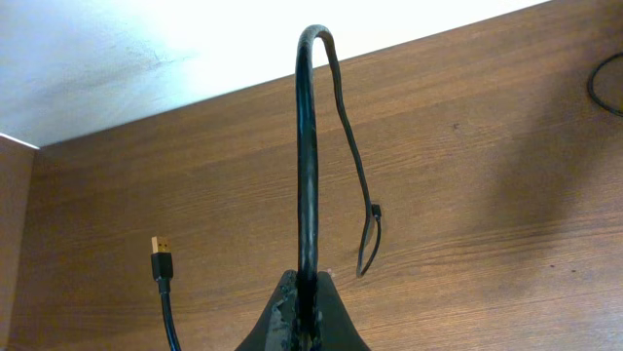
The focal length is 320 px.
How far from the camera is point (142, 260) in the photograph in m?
0.584

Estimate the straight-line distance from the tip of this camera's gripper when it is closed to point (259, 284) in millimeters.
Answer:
463

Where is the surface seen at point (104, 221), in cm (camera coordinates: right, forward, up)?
(-41.7, 62.9, -9.1)

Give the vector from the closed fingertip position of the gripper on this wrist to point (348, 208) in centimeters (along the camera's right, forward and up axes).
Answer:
(6.3, 44.2, -2.0)

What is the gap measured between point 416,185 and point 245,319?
35.5cm

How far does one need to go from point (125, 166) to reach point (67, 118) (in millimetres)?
156

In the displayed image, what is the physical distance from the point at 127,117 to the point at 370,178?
543 millimetres

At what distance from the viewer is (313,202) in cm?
9.0

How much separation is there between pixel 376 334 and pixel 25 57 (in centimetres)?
70.3

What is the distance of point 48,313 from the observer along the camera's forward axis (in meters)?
0.589

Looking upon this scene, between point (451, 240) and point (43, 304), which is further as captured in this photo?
point (43, 304)

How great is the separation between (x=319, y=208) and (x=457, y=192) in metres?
0.226

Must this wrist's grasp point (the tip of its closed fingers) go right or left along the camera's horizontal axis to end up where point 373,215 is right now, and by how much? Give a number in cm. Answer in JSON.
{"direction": "right", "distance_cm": 10.2}

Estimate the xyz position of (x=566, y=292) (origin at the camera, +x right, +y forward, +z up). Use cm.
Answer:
(35.3, 43.5, -16.2)

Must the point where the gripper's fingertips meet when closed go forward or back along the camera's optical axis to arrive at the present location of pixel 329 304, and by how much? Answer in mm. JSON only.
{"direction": "back", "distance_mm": 23}

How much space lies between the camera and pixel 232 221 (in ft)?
1.879

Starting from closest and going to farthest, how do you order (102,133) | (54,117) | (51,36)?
1. (51,36)
2. (54,117)
3. (102,133)

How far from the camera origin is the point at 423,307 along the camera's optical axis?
1.528 feet

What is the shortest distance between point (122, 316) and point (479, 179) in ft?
2.156

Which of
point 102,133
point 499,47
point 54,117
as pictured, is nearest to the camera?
point 499,47

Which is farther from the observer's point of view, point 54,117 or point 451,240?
point 54,117

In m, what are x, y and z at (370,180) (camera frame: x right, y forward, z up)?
(0.100, 0.545, -0.008)

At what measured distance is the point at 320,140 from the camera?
589mm

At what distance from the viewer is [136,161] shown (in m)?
0.661

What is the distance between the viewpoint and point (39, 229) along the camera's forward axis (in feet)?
2.153

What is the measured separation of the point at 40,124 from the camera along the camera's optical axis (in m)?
0.660
